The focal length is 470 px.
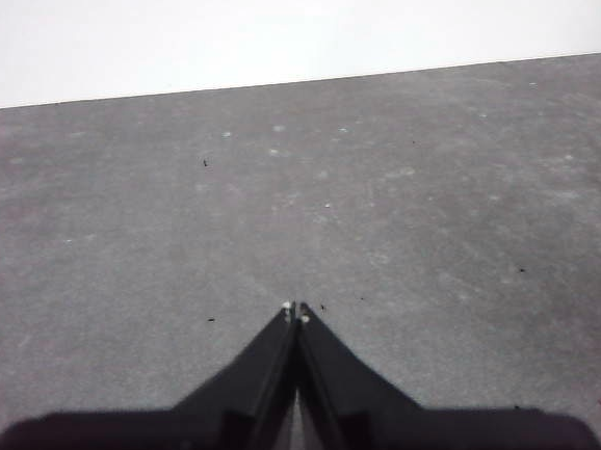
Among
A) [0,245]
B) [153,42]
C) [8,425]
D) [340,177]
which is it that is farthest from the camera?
[153,42]

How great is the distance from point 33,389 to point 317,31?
629 mm

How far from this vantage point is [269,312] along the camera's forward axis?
31.4 centimetres

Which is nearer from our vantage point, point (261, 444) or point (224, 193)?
point (261, 444)

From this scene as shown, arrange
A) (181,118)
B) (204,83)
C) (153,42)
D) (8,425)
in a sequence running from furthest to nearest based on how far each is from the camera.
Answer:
(204,83)
(153,42)
(181,118)
(8,425)

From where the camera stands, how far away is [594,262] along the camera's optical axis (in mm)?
348

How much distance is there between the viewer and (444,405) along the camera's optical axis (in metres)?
0.251

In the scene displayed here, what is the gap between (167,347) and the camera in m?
0.291

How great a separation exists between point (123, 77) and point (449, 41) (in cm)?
52.1

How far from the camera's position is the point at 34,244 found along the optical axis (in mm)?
391

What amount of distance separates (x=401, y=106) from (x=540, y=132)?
17.8 centimetres

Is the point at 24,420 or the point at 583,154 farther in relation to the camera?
the point at 583,154

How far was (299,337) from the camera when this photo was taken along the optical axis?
110 mm

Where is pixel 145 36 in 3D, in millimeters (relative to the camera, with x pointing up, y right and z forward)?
(271, -224, 680)

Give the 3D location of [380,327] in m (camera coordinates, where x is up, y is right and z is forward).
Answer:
(-0.065, 0.050, 0.299)

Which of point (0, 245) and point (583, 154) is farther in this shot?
point (583, 154)

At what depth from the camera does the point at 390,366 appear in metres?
0.273

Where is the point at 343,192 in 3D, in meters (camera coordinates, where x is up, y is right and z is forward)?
(0.031, 0.041, 0.450)

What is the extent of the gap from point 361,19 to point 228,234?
493mm

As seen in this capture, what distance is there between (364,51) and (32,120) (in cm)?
50.2

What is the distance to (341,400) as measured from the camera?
3.20 inches

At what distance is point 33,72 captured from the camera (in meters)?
0.674

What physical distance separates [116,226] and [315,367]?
357 millimetres
